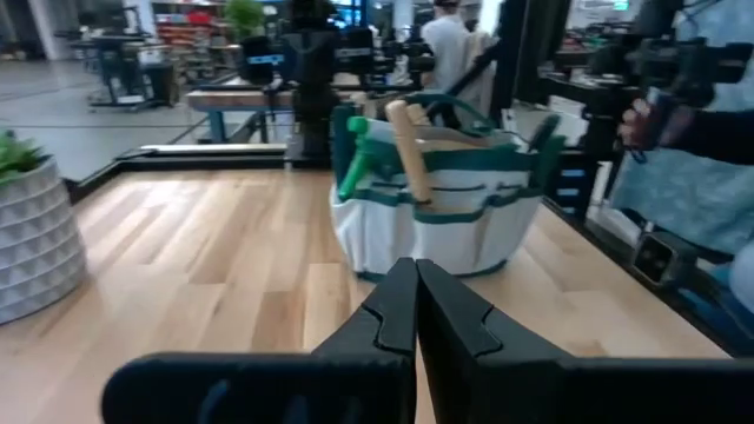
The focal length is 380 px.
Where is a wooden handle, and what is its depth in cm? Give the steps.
Location: (396, 110)
Opposite edges: (394, 101), (426, 202)
Size in pixels = √((426 - 394)² + (202 - 101)²) = 106 px
Physical size ≈ 9.6 cm
Depth = focal length · physical size / size in pixels = 380 · 9.6 / 106 = 34.4 cm
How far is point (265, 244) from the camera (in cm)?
49.3
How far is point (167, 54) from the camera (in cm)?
455.5
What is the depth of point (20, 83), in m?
4.404
